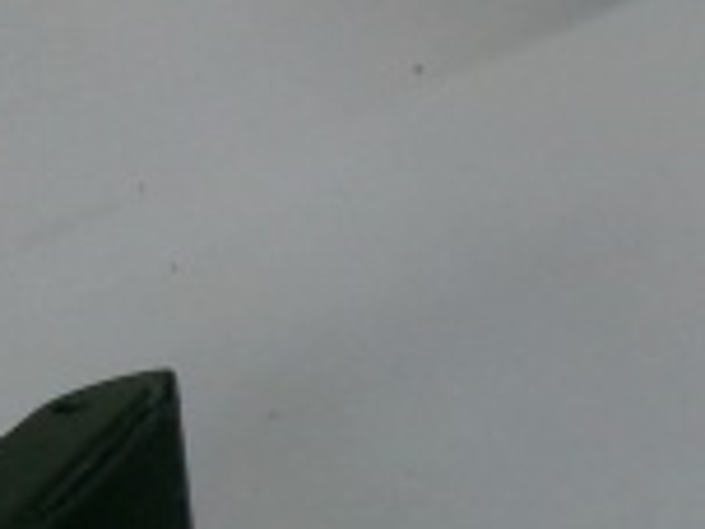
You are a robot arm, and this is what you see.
[request] In three-dimensional space, how far apart are the surface at <637, 433> and the surface at <322, 266>? Round it.
[reply] 6 cm
[request] The surface at <637, 192> or the surface at <466, 53>: which one is nearer the camera?
[reply] the surface at <637, 192>
[request] Please tell me the depth of the surface at <391, 141> as seen from the camera. Round it.
[reply] 19 cm
[request] Of the two, the surface at <396, 294> and the surface at <637, 433>, which one is farther back?
[reply] the surface at <396, 294>
[request] How much distance separates the camera from the surface at <322, 266>? Round it.
[reply] 17 cm
